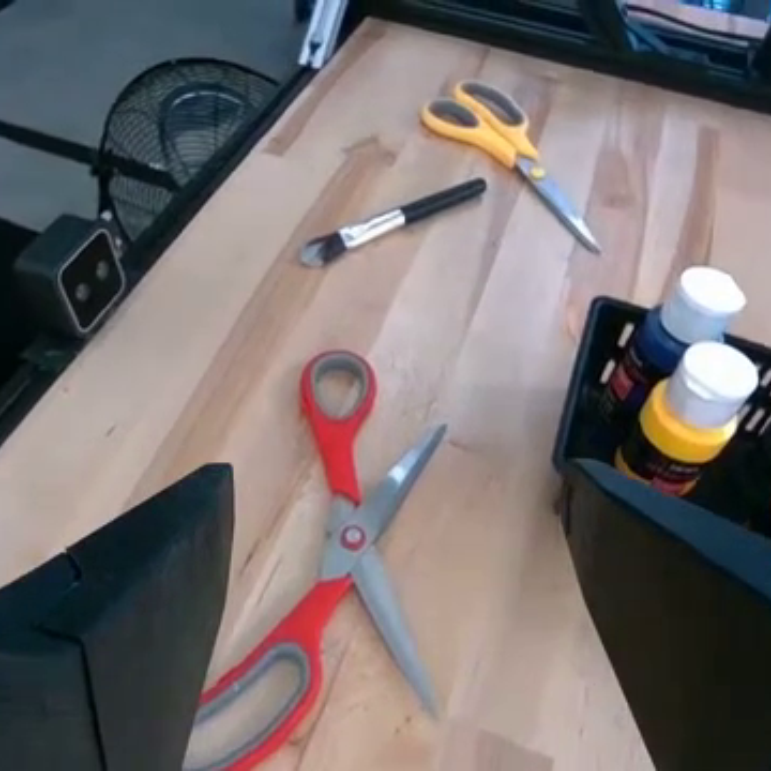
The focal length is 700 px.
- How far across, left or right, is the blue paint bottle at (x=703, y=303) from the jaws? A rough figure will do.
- Right: 13 cm
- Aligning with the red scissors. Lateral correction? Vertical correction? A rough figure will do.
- Left: 1 cm, then down: 11 cm
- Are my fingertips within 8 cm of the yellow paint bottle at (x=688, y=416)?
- Nope
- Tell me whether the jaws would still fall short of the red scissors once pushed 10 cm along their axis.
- Yep
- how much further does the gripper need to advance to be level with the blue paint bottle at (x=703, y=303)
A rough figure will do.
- About 17 cm
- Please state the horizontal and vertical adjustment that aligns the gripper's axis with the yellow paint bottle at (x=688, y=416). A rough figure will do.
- Right: 12 cm, then down: 5 cm
